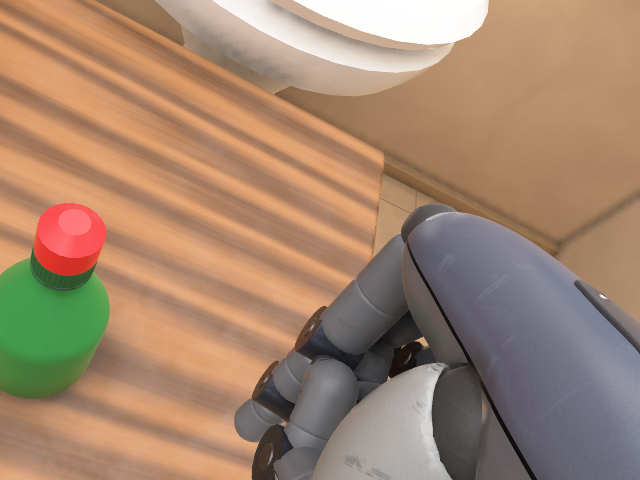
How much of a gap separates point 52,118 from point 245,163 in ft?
0.643

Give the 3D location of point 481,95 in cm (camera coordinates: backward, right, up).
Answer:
(-178.9, 50.4, 45.1)

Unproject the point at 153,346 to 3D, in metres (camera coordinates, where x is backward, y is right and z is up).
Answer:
(-0.480, -0.139, -0.089)

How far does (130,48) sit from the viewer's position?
0.640 metres

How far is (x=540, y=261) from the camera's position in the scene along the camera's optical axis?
113 millimetres

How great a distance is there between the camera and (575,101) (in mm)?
1755

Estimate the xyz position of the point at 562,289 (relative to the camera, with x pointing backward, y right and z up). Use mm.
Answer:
(-103, 44, -9)

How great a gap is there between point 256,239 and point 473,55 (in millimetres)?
1330

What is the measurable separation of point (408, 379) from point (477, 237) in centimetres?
3.6

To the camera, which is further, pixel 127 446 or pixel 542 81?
pixel 542 81

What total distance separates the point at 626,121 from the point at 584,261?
0.549 m

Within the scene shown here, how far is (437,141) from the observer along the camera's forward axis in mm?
1956

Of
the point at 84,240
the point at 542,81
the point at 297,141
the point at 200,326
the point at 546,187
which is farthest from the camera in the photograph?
the point at 546,187

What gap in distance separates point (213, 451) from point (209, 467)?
0.041 feet

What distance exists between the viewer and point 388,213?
6.430 ft

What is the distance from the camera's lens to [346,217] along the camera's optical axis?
26.23 inches

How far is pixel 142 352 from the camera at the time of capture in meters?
0.473

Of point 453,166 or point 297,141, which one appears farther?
point 453,166

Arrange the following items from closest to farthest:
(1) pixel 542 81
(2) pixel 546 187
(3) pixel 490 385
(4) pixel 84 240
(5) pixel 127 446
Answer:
(3) pixel 490 385, (4) pixel 84 240, (5) pixel 127 446, (1) pixel 542 81, (2) pixel 546 187

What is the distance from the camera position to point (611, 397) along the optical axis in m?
0.079

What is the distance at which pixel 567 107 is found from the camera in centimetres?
177.5

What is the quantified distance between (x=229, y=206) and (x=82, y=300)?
26.1 centimetres

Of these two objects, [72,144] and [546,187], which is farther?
[546,187]
